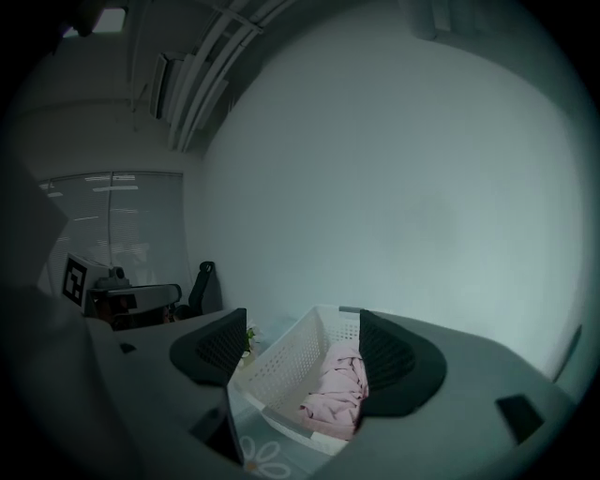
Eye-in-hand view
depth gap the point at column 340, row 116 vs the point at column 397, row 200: 68 millimeters.
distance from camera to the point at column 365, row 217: 443 millimeters.
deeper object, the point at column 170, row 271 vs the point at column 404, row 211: The point at column 170, row 271.
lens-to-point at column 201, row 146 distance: 1716 millimeters.
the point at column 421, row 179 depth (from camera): 317 millimeters.
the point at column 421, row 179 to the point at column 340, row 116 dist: 378 millimeters.
